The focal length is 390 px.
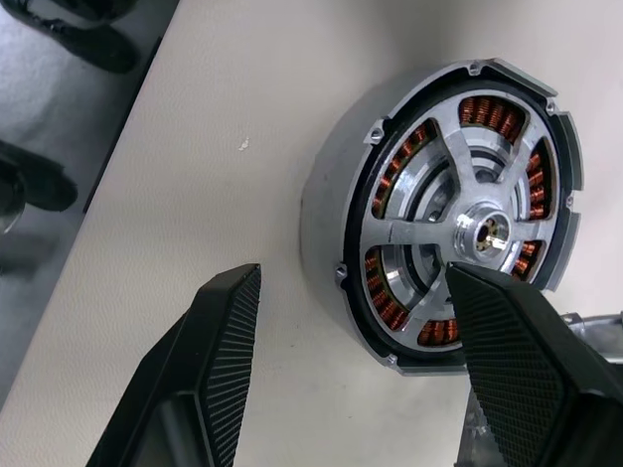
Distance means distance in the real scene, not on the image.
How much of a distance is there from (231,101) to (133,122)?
27mm

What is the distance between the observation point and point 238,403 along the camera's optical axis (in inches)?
2.89

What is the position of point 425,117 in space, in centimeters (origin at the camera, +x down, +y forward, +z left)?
(-3.4, 11.5, -3.3)

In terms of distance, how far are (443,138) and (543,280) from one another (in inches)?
3.20

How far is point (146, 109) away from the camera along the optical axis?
0.339ft

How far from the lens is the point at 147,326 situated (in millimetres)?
113

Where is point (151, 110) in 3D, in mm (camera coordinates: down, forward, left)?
(-33, 104, 43)

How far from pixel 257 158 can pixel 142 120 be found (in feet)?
0.107

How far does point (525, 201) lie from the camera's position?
0.139 m

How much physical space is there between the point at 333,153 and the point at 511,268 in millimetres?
80

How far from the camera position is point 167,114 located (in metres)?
0.105

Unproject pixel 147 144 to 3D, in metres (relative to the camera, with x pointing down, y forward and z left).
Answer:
(-0.024, 0.105, 0.044)

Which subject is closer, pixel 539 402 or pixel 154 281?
pixel 539 402

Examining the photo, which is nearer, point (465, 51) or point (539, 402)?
point (539, 402)

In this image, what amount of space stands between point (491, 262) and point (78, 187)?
0.122 m

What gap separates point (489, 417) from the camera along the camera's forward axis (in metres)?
0.079

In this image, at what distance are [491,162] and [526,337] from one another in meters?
0.080

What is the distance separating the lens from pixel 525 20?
14.9cm

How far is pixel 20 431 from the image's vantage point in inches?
4.12

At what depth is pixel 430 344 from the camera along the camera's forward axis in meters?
0.136

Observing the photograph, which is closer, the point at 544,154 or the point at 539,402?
the point at 539,402
